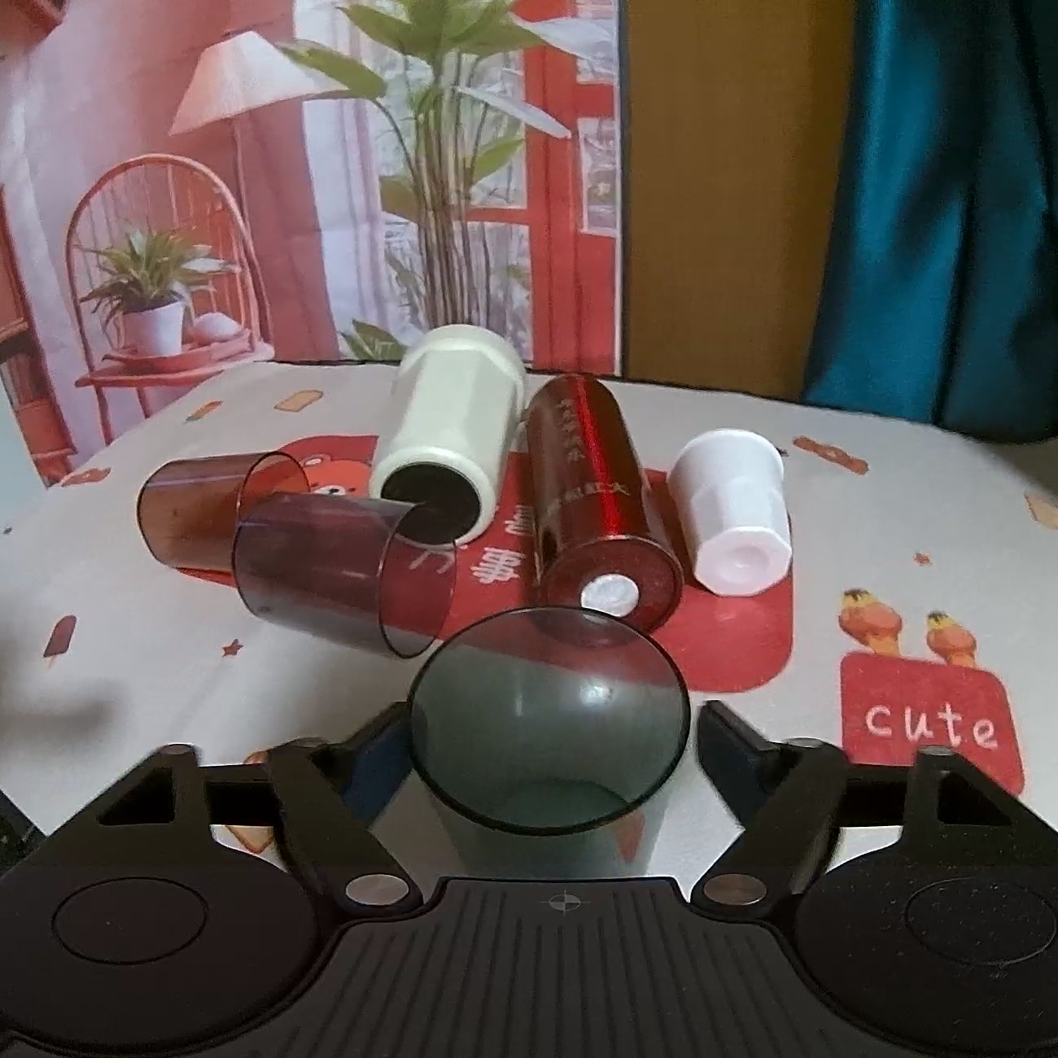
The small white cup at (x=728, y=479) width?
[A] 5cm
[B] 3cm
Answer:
[A] 5cm
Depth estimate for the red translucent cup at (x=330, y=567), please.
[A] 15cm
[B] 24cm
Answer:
[B] 24cm
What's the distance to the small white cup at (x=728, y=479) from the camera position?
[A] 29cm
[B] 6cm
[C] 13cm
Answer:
[A] 29cm
